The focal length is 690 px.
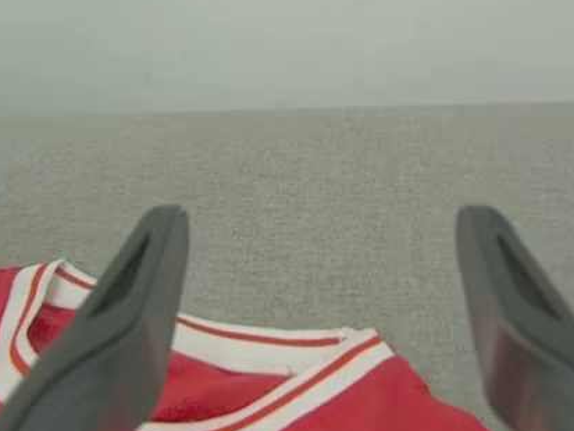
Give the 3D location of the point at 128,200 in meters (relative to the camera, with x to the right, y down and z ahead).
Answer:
(-0.084, -0.008, 0.366)

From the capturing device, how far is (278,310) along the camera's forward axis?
0.288 m

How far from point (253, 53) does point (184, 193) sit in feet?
0.996

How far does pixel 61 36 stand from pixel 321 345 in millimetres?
483

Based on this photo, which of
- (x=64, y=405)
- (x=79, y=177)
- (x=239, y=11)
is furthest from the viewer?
(x=239, y=11)

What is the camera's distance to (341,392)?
24.2cm

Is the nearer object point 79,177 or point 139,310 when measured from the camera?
point 139,310

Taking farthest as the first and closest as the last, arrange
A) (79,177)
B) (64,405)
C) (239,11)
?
1. (239,11)
2. (79,177)
3. (64,405)

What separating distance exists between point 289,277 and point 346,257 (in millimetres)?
29

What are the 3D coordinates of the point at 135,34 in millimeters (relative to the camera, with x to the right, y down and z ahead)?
(-140, -168, 632)

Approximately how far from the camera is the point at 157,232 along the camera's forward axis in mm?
102

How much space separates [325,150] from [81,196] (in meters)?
0.140

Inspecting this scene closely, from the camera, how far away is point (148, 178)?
1.260 ft

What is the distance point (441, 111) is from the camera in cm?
44.9

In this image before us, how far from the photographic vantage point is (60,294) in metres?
0.299

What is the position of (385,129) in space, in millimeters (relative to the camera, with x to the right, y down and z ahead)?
(62, -54, 426)

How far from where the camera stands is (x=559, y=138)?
0.401 metres

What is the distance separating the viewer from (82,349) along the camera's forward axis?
0.272ft

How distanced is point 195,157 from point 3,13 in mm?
343

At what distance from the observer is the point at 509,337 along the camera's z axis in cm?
8.4

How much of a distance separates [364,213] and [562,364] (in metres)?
0.263

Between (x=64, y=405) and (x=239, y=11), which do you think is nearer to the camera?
(x=64, y=405)
